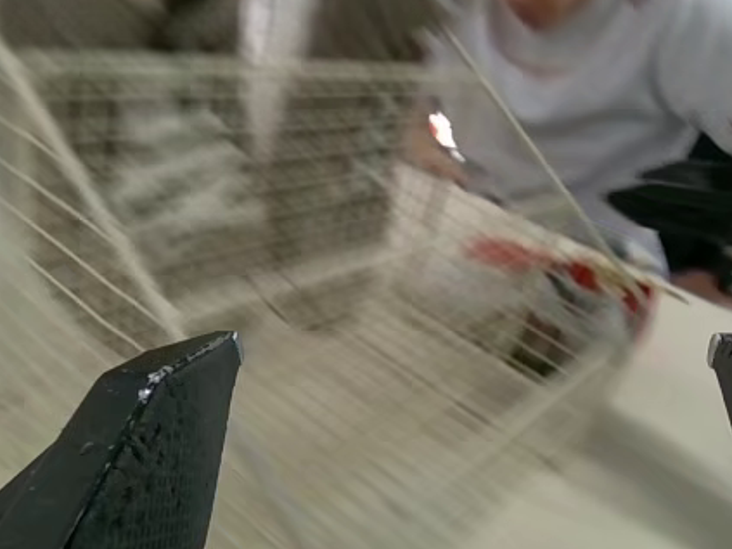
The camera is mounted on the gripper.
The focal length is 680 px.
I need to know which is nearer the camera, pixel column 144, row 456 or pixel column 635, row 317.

Pixel column 144, row 456.

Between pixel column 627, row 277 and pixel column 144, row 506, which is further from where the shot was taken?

Pixel column 627, row 277, it's more distant.

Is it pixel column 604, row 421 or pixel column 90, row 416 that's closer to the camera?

Pixel column 90, row 416 is closest.

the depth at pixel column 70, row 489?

6.2 cm, roughly.

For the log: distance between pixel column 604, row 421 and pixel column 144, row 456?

41.8 cm

